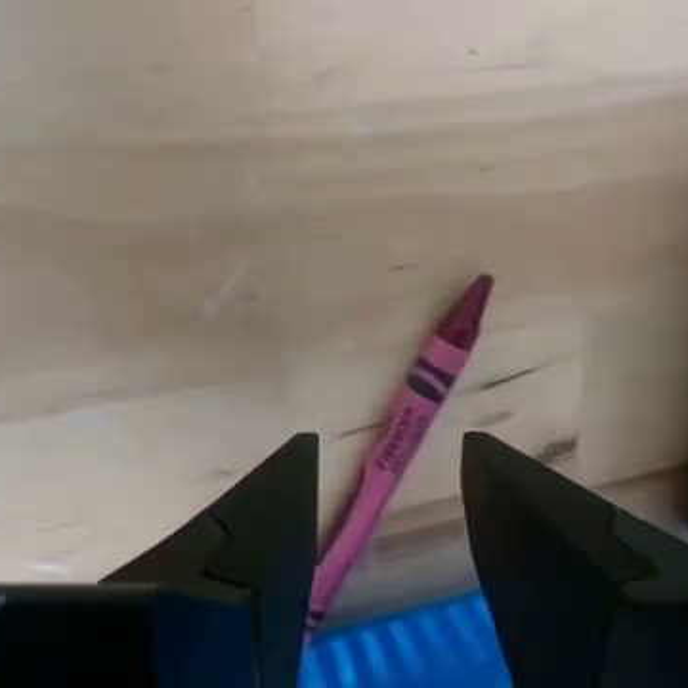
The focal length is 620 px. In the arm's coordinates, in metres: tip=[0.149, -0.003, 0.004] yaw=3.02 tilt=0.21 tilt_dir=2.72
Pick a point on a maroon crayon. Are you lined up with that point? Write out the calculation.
Maroon crayon: pixel (404, 425)
Where the gripper would land: (371, 403)
Offset right in the image ~ 0.007 m
Offset up in the image ~ -0.004 m
Image right, in the arm's axes = (cos(yaw), sin(yaw)) = (cos(3.02), sin(3.02)) = (-0.993, 0.121)
Image up, in the arm's axes = (-sin(yaw), cos(yaw)) = (-0.121, -0.993)
Move = offset right * image right + offset up * image up = 0.007 * (-0.993, 0.121) + (-0.004) * (-0.121, -0.993) = (-0.006, 0.005) m
Goal = tip + move = (0.149, -0.003) + (-0.006, 0.005) = (0.143, 0.002) m
Length of the move = sqrt((-0.006)**2 + 0.005**2) = 0.008 m
Lined up (within 0.02 m)? 0.008 < 0.02, so yes
